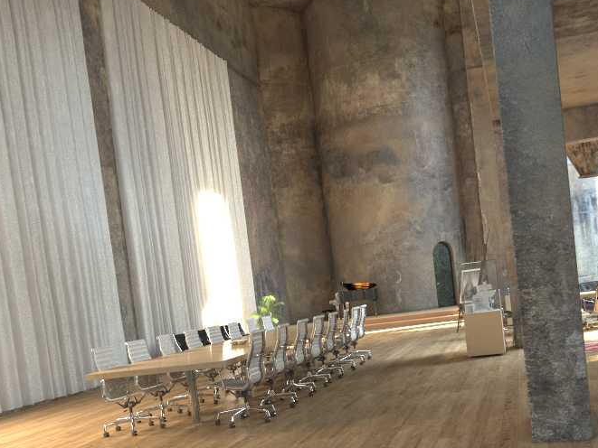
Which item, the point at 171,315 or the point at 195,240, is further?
the point at 195,240

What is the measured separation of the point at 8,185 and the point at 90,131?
10.9 feet

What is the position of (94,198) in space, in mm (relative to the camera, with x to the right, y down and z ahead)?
(-4065, -479, 16291)

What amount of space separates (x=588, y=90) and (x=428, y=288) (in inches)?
619

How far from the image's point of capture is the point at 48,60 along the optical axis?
15475mm

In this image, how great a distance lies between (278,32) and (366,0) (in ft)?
11.4

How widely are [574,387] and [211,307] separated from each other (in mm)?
15922

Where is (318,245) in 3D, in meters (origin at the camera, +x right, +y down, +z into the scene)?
(0.73, 0.80, 29.46)

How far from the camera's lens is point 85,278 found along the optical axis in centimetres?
1531

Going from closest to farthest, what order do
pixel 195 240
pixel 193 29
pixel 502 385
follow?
pixel 502 385 → pixel 195 240 → pixel 193 29

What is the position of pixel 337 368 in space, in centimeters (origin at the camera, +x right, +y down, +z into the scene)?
(60, 222, 1206)

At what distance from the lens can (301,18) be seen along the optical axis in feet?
101

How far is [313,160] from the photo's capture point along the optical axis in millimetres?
29939

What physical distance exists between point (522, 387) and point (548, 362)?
3114mm

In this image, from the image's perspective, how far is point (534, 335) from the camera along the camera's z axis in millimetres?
5918

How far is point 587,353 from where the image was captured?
445 inches

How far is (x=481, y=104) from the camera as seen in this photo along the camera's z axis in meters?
20.6

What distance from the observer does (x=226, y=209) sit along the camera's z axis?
2347 centimetres

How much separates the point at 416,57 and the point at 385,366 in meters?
17.3

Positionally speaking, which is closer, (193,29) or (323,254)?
(193,29)

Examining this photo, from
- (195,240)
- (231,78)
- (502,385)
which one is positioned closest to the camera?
(502,385)

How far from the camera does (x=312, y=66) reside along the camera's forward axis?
29855 mm

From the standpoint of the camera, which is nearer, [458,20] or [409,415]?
[409,415]
